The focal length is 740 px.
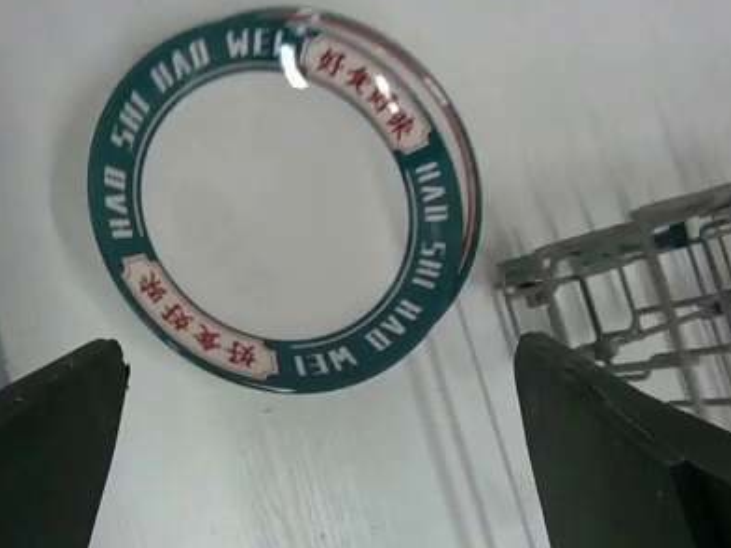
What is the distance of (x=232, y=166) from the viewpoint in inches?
15.67

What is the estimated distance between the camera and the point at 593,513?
105 mm

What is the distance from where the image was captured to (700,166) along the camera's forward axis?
52.9cm

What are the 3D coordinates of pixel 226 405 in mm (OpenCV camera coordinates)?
(-71, 67, 377)

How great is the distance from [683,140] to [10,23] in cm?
44.0

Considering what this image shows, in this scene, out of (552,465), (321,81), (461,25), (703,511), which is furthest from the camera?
(461,25)

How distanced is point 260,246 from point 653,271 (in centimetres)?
24.4

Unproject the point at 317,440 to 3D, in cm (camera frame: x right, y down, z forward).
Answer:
(-2.5, 8.8, 39.1)

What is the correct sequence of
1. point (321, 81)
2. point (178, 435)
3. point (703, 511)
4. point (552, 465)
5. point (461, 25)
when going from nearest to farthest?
point (703, 511), point (552, 465), point (178, 435), point (321, 81), point (461, 25)

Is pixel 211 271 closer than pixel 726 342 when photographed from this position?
Yes

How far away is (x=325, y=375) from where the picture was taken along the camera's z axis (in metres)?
0.379

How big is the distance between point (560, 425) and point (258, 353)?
0.889ft

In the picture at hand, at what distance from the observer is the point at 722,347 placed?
0.493 metres

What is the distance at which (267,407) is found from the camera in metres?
0.384

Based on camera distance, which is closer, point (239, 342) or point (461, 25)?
point (239, 342)

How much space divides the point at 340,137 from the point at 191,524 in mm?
224

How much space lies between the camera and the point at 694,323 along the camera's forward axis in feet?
1.613

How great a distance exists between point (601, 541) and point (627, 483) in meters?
0.015

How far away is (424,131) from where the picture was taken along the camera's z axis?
440 millimetres

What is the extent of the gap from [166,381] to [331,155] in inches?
6.10

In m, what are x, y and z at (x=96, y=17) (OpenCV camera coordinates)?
(-0.145, -0.138, 0.387)

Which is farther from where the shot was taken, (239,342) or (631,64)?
(631,64)

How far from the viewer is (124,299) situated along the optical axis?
1.158 ft
